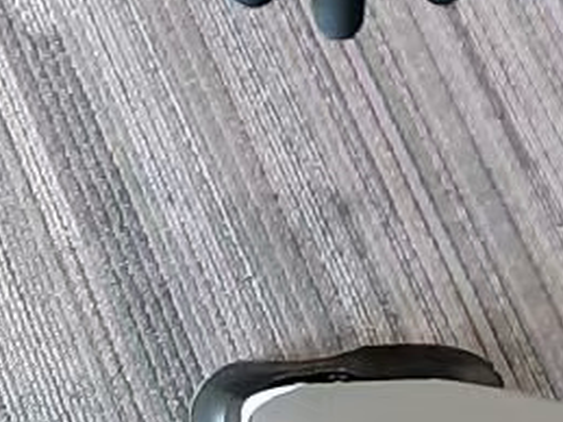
Relative to the camera, the spot at <235, 327> sits at a depth of 43.3 centimeters.
The z-distance from the camera to the spot at <27, 203> is 44.1 centimeters.
The depth of the spot at <385, 33> is 45.2 centimeters.
From the lens, the spot at <144, 138> is about 44.3 centimeters away.
From the look of it, the spot at <474, 279> is 43.3 centimeters from the camera.
From the look of it, the spot at <372, 231> is 43.7 centimeters from the camera.
The spot at <31, 370> lies at roughly 43.3 centimeters from the camera.
